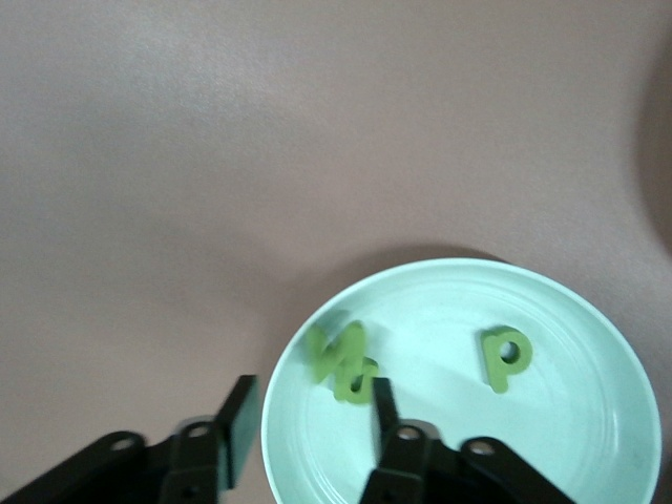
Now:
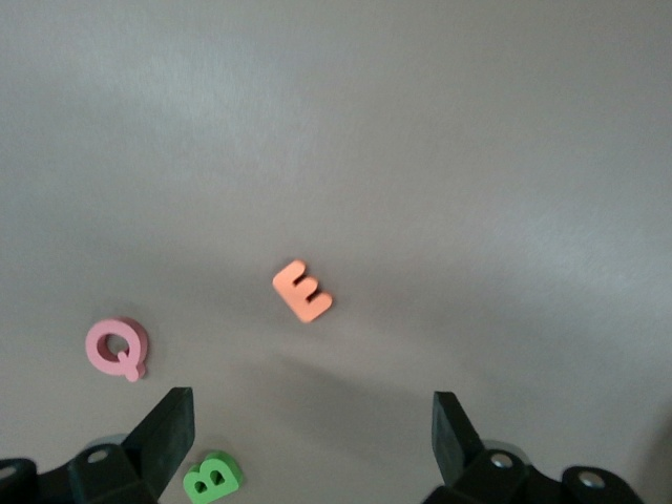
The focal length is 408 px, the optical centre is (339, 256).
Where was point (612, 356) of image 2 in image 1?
[222, 238]
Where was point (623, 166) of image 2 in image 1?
[216, 34]
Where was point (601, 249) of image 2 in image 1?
[201, 122]
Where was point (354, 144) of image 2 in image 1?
out of view
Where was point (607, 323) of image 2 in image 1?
[214, 202]
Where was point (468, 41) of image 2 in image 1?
out of view
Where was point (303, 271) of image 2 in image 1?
out of view
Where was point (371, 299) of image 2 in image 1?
out of view
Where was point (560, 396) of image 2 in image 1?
[174, 277]
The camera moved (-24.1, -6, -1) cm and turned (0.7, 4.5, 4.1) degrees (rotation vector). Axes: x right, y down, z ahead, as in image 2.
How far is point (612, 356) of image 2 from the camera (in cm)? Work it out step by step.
Same point in image 1: (222, 238)
Lens distortion: small
Without the rotation = (222, 238) rotated by (-0.7, -4.5, -4.1) degrees = (186, 252)
Disparity in x = 186 - 612 = -426 px
Pixels from centre = 186 - 339 = -153 px
Depth = (focal length * move right - pixels from centre * move ahead) / disparity = (408 * (-24.1) - (-153) * (-1)) / (-426) = (-9832.8 - 153) / (-426) = -9985.8 / (-426) = 23.4 cm
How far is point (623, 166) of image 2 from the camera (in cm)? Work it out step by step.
Same point in image 1: (216, 34)
Lens distortion: small
Without the rotation = (216, 34) rotated by (-0.7, -4.5, -4.1) degrees = (165, 45)
Disparity in x = 165 - 623 = -458 px
Pixels from centre = 165 - 339 = -174 px
Depth = (focal length * move right - pixels from centre * move ahead) / disparity = (408 * (-24.1) - (-174) * (-1)) / (-458) = (-9832.8 - 174) / (-458) = -10006.8 / (-458) = 21.8 cm
